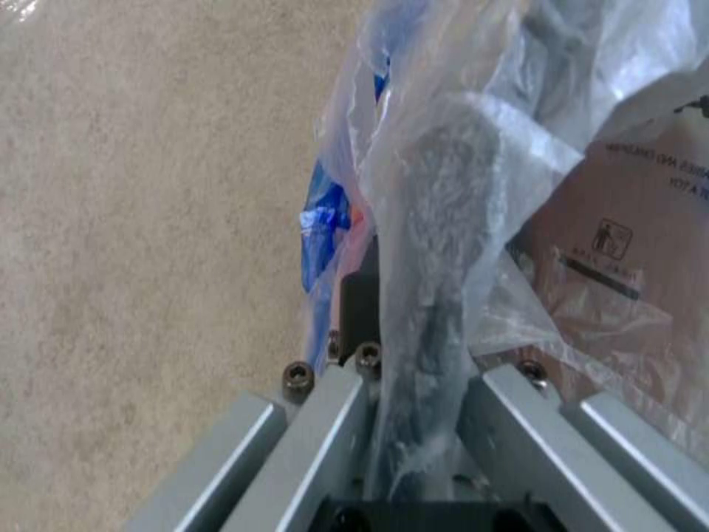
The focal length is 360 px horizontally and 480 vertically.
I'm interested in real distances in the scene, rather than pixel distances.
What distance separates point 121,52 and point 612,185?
509 mm

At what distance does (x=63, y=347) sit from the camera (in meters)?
0.417

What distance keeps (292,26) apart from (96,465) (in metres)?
0.457

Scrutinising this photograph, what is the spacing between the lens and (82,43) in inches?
17.00

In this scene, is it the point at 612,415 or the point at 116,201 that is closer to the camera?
the point at 612,415

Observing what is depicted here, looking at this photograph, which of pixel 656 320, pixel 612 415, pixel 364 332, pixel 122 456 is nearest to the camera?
pixel 612 415

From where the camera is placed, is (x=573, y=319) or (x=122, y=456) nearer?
(x=573, y=319)

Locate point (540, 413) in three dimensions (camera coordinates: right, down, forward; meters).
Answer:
(0.040, 0.024, 0.078)

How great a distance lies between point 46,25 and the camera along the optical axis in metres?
0.439

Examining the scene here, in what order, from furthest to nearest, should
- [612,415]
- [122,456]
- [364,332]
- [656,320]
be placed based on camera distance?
1. [122,456]
2. [656,320]
3. [364,332]
4. [612,415]

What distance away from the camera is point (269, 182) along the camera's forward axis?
438 millimetres

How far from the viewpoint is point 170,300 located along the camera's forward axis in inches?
16.62

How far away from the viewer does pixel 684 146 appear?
15.2 cm

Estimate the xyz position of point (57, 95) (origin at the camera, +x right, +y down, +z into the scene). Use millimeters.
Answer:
(-352, -152, 427)

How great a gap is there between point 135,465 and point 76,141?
0.293 metres

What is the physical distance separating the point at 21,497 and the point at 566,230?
580 millimetres

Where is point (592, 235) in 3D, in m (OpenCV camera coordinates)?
(0.114, -0.011, 0.171)

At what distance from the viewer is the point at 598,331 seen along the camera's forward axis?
168 mm

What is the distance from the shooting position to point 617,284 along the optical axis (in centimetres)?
16.6

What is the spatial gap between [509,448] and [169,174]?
446 millimetres

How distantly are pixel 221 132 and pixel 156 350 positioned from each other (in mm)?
207

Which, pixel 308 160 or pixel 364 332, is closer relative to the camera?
pixel 364 332

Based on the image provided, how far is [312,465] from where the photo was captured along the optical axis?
0.069 metres
